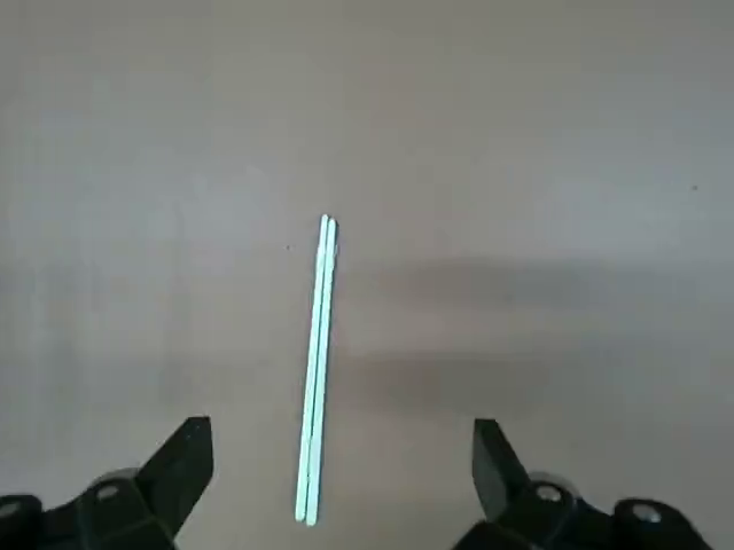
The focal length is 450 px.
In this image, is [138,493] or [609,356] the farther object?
[609,356]

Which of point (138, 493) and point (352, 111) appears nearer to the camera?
point (138, 493)

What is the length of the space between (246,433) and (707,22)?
440 millimetres

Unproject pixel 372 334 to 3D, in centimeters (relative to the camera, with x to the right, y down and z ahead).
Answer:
(0.2, 3.8, 32.2)

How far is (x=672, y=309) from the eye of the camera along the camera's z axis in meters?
0.327

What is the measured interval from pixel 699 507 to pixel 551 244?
0.771ft

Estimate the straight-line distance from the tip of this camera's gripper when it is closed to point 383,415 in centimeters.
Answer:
17.8

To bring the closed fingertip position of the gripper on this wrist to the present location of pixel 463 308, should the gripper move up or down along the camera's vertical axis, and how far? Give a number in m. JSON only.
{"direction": "up", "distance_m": 0.031}

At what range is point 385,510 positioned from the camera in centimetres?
33.2

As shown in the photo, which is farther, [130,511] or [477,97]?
[477,97]

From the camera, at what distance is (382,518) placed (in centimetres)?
33.3

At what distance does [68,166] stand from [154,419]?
189 millimetres

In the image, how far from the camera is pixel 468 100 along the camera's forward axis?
1.020 feet

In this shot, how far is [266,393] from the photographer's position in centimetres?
32.3

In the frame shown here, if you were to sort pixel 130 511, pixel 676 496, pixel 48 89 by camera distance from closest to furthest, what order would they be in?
pixel 130 511 < pixel 48 89 < pixel 676 496

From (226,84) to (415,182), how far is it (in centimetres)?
14.8

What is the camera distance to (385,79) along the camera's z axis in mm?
308

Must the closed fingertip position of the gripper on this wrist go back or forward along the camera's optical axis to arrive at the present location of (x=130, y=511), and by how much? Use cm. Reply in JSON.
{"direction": "back", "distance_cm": 6.7}

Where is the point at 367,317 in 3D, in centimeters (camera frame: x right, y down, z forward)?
(-0.1, 2.6, 32.1)

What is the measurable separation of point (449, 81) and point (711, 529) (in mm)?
392

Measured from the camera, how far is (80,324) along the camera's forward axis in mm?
316

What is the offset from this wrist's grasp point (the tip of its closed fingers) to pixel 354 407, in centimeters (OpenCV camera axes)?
(-0.2, 4.2, 17.0)

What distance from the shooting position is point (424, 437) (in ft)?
1.079

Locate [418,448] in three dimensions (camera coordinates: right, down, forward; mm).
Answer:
(36, 124, 329)

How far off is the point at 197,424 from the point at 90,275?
0.785 ft

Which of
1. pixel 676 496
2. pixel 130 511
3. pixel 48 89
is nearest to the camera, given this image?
pixel 130 511

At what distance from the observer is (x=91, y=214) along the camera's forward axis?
310mm
